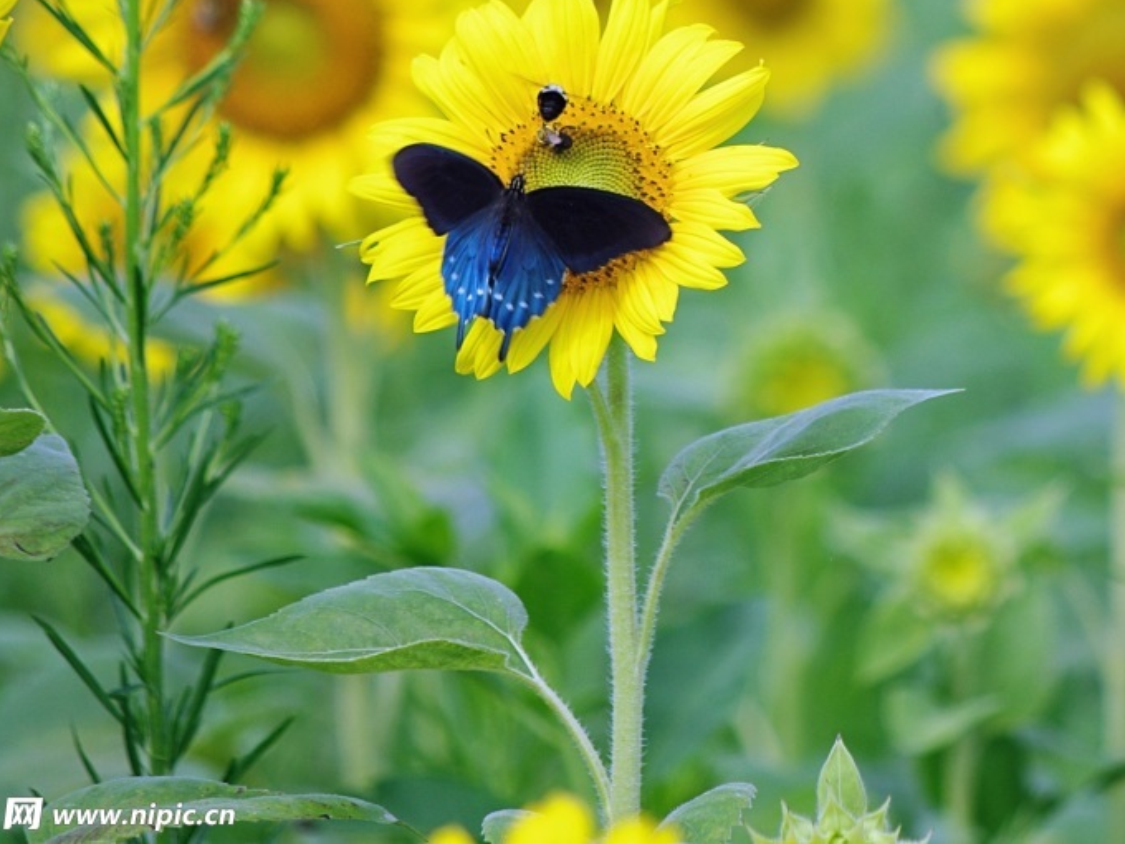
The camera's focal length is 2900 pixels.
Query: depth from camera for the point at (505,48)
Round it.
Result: 0.92 meters
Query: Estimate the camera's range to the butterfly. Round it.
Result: 0.88 meters
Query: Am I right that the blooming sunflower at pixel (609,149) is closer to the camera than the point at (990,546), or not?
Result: yes
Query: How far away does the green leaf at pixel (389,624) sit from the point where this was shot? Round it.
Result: 0.86 meters
